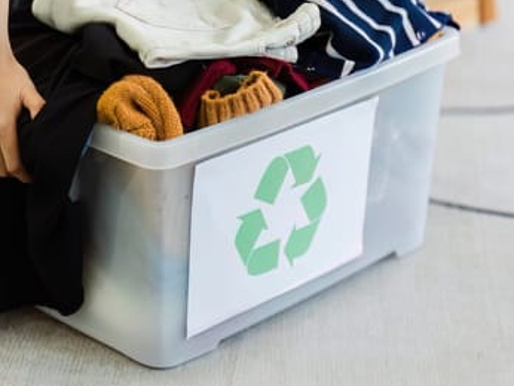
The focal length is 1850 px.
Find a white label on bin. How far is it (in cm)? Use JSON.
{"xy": [278, 214], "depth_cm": 212.7}
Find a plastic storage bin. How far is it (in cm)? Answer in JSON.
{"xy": [202, 161], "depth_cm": 201.9}
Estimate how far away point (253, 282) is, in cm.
213.9
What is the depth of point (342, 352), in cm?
214.3
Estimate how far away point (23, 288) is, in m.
2.18
